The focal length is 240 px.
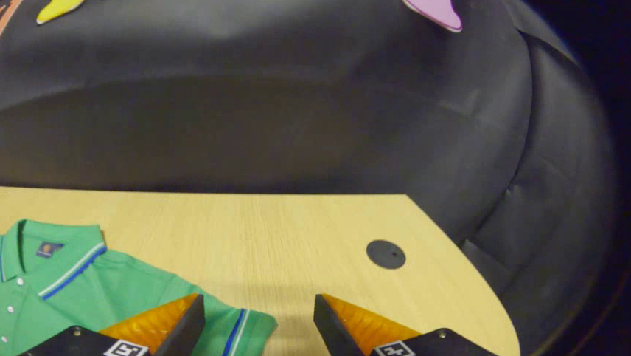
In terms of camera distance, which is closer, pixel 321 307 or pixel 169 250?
pixel 321 307

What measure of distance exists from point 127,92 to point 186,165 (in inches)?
5.69

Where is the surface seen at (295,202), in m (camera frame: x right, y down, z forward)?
(-0.027, 0.039, 0.331)

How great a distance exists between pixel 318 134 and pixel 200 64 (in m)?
0.188

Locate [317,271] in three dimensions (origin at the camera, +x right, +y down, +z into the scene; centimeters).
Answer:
(0.6, 10.4, 21.9)

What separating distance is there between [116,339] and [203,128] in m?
0.276

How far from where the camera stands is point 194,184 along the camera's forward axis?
12.14 inches

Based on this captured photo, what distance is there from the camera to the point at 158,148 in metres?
0.260

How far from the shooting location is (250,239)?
0.795 ft

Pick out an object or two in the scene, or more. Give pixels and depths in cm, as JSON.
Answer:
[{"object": "green shirt", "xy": [80, 283], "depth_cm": 11.7}]

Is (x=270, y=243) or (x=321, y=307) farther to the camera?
(x=270, y=243)

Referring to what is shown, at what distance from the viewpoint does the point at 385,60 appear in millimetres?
292

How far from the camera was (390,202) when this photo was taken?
0.386 metres

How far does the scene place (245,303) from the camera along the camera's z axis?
16.6 centimetres

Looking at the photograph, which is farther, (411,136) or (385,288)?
(411,136)

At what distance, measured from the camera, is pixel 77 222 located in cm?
17.4

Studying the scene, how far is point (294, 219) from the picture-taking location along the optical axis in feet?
0.964

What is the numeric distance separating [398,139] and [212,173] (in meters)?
0.298
